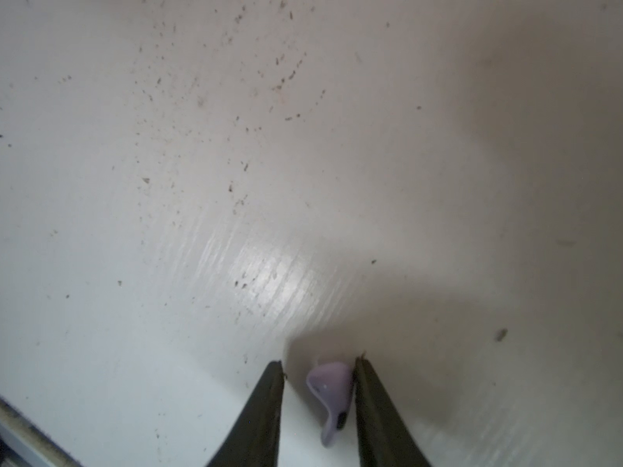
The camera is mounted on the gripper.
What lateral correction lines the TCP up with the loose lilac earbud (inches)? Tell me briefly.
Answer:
For the loose lilac earbud: 0.2 inches right.
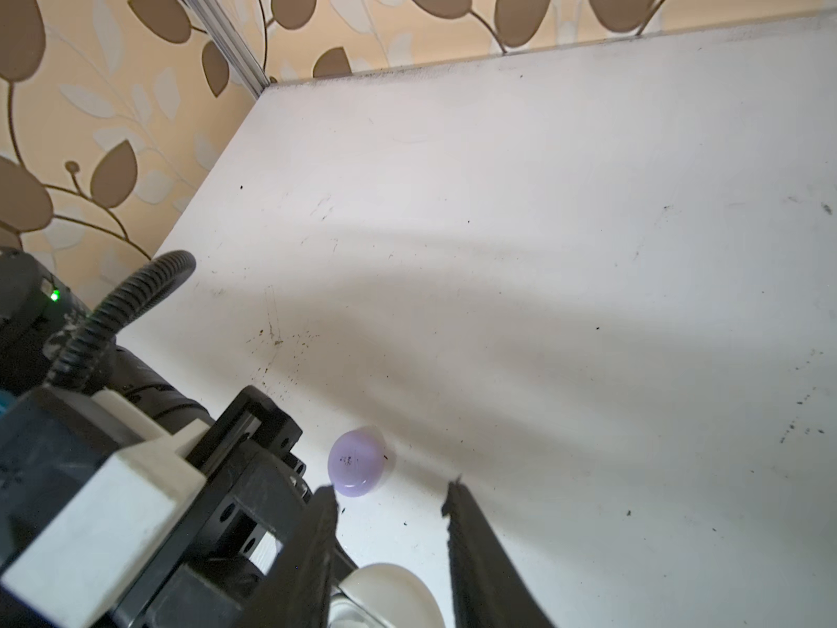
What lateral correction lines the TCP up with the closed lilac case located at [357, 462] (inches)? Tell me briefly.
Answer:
For the closed lilac case: 1.0 inches left.
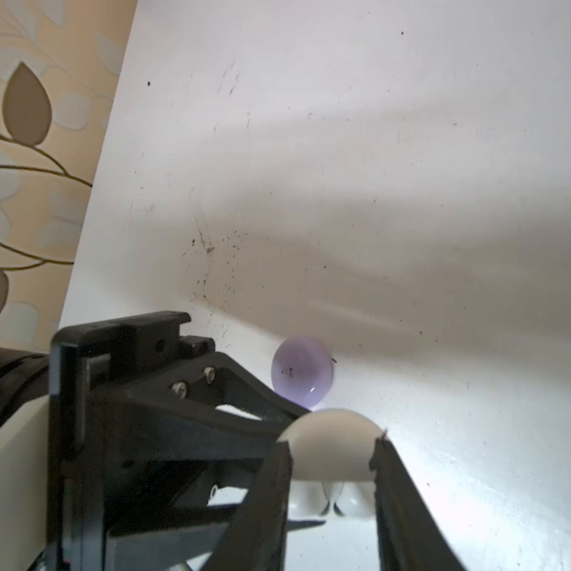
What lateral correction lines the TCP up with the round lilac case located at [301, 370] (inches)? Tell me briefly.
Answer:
For the round lilac case: 0.7 inches left.
